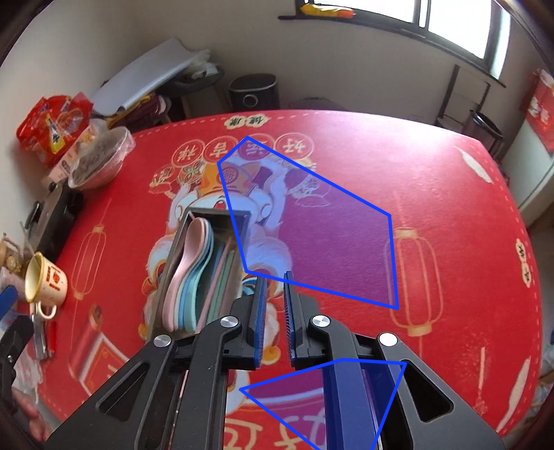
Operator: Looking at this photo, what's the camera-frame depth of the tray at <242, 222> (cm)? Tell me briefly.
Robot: Depth: 27.4 centimetres.
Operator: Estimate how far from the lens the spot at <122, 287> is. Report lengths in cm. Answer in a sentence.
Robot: It's about 26.7 centimetres away.
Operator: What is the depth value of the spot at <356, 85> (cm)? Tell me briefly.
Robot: Looks like 92.0 centimetres.
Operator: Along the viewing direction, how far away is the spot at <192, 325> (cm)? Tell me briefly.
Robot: 22.3 centimetres.
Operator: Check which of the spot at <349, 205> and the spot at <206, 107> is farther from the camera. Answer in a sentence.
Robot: The spot at <206, 107> is the more distant one.
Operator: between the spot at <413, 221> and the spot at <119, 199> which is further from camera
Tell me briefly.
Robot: Looks like the spot at <119, 199>.
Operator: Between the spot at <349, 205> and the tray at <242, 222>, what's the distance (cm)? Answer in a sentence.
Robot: That's roughly 15.7 centimetres.
